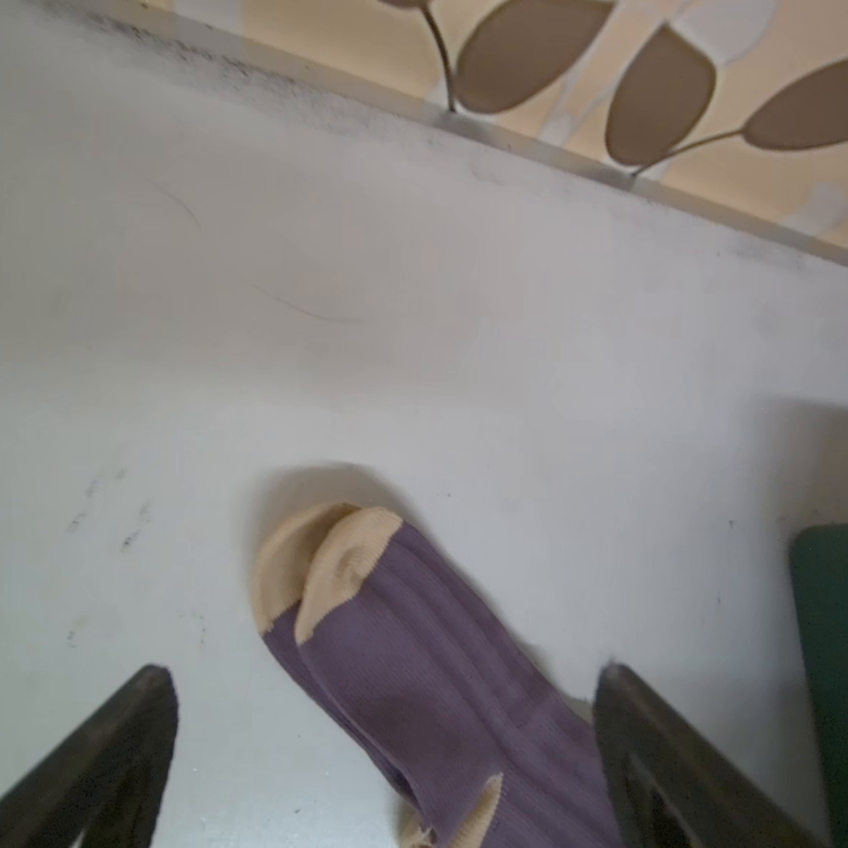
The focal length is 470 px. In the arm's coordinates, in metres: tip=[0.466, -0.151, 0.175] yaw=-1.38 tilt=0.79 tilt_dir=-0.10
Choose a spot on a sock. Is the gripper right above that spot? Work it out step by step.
Sock: at (409, 651)
Spot straight below the gripper: (298, 623)
Gap right in the image ≈ 0.058 m
Gap up in the image ≈ -0.015 m
Image right, in the arm's axes = (cos(yaw), sin(yaw)) = (cos(-1.38), sin(-1.38)) = (0.190, -0.982)
Image up, in the arm's axes = (-sin(yaw), cos(yaw)) = (0.982, 0.190)
Move = gap right × image right + gap up × image up = 0.058 × (0.190, -0.982) + (-0.015) × (0.982, 0.190) = (-0.004, -0.060) m
Target = tip + move = (0.466, -0.151) + (-0.004, -0.060) = (0.462, -0.211) m
Distance to move = √((-0.004)² + (-0.060)²) = 0.060 m
Lined up (within 0.02 m)? 0.060 ≥ 0.02, so no
